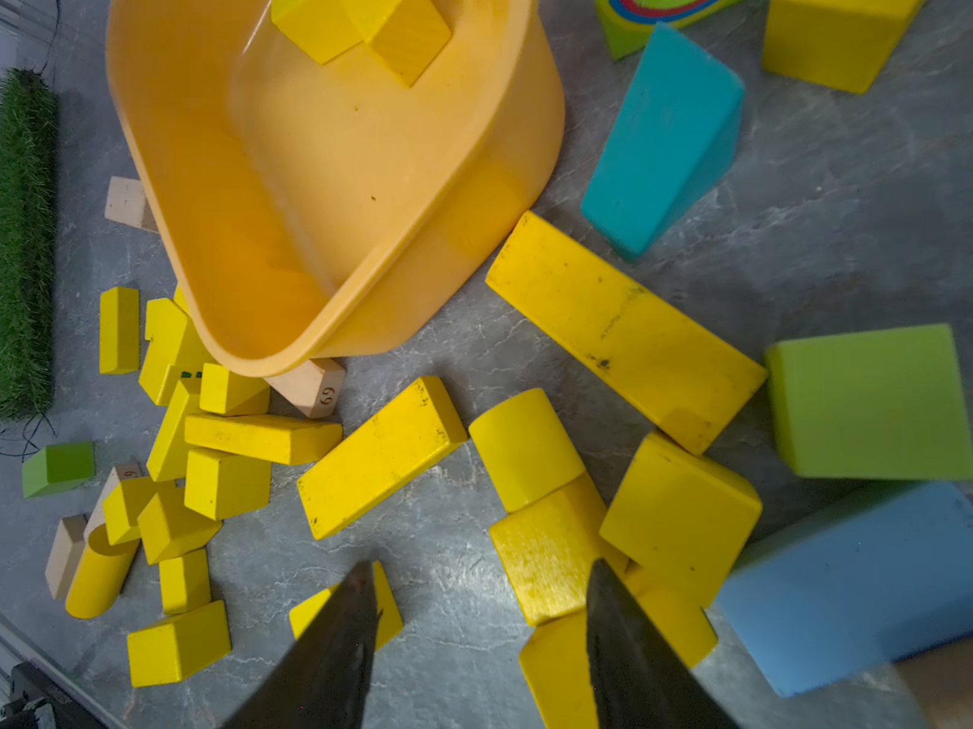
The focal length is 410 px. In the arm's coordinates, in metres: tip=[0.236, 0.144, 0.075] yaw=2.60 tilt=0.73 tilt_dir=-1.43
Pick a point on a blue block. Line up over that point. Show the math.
Blue block: at (876, 593)
Going straight down, the gripper lands at: (534, 542)
Gap right in the image ≈ 0.081 m
Gap up in the image ≈ -0.003 m
Image right, in the arm's axes = (cos(yaw), sin(yaw)) = (cos(2.60), sin(2.60)) = (-0.857, 0.516)
Image up, in the arm's axes = (-sin(yaw), cos(yaw)) = (-0.516, -0.857)
Move = gap right · image right + gap up · image up = 0.081 · (-0.857, 0.516) + (-0.003) · (-0.516, -0.857) = (-0.068, 0.044) m
New position = tip + move = (0.236, 0.144) + (-0.068, 0.044) = (0.168, 0.188) m
Distance to move = √((-0.068)² + 0.044²) = 0.081 m
Lined up already (within 0.02 m)? 0.081 ≥ 0.02, so no
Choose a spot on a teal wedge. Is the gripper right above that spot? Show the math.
Teal wedge: at (660, 138)
Going straight down, the gripper lands at: (534, 542)
Gap right in the image ≈ 0.038 m
Gap up in the image ≈ 0.109 m
Image right, in the arm's axes = (cos(yaw), sin(yaw)) = (cos(2.60), sin(2.60)) = (-0.857, 0.516)
Image up, in the arm's axes = (-sin(yaw), cos(yaw)) = (-0.516, -0.857)
Move = gap right · image right + gap up · image up = 0.038 · (-0.857, 0.516) + 0.109 · (-0.516, -0.857) = (-0.089, -0.074) m
New position = tip + move = (0.236, 0.144) + (-0.089, -0.074) = (0.147, 0.070) m
Distance to move = √((-0.089)² + (-0.074)²) = 0.116 m
Lined up (within 0.02 m)? 0.116 ≥ 0.02, so no
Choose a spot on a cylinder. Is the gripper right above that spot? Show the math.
Cylinder: at (526, 445)
Going straight down, the gripper lands at: (534, 542)
Gap right in the image ≈ -0.004 m
Gap up in the image ≈ 0.026 m
Image right, in the arm's axes = (cos(yaw), sin(yaw)) = (cos(2.60), sin(2.60)) = (-0.857, 0.516)
Image up, in the arm's axes = (-sin(yaw), cos(yaw)) = (-0.516, -0.857)
Move = gap right · image right + gap up · image up = -0.004 · (-0.857, 0.516) + 0.026 · (-0.516, -0.857) = (-0.010, -0.024) m
New position = tip + move = (0.236, 0.144) + (-0.010, -0.024) = (0.226, 0.120) m
Distance to move = √((-0.010)² + (-0.024)²) = 0.026 m
Lined up (within 0.02 m)? 0.026 ≥ 0.02, so no
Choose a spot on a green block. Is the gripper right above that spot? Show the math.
Green block: at (868, 403)
Going straight down, the gripper lands at: (534, 542)
Gap right in the image ≈ 0.078 m
Gap up in the image ≈ 0.040 m
Image right, in the arm's axes = (cos(yaw), sin(yaw)) = (cos(2.60), sin(2.60)) = (-0.857, 0.516)
Image up, in the arm's axes = (-sin(yaw), cos(yaw)) = (-0.516, -0.857)
Move = gap right · image right + gap up · image up = 0.078 · (-0.857, 0.516) + 0.040 · (-0.516, -0.857) = (-0.087, 0.006) m
New position = tip + move = (0.236, 0.144) + (-0.087, 0.006) = (0.149, 0.150) m
Distance to move = √((-0.087)² + 0.006²) = 0.087 m
Lined up (within 0.02 m)? 0.087 ≥ 0.02, so no
